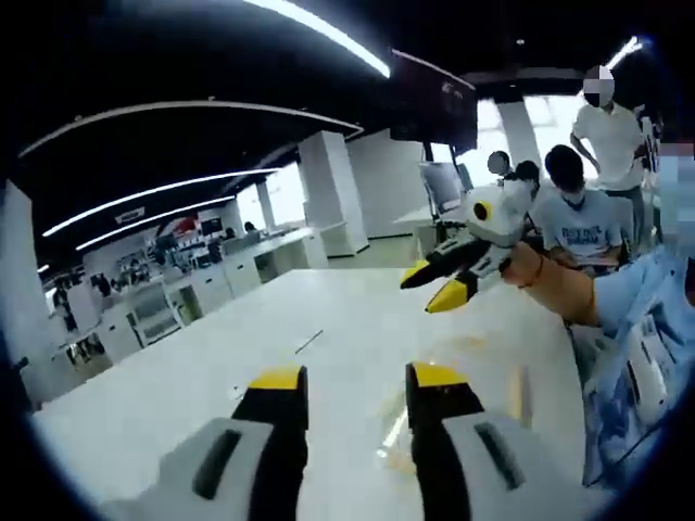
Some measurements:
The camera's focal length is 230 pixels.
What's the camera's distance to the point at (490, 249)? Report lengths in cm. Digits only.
25

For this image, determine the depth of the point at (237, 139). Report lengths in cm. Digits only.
317

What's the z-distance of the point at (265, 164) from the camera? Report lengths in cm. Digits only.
502

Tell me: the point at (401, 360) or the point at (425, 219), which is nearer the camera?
point at (401, 360)

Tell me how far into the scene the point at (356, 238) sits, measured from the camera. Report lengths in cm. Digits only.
444

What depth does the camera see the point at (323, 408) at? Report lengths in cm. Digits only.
31

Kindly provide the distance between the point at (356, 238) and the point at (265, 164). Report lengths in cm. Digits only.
301

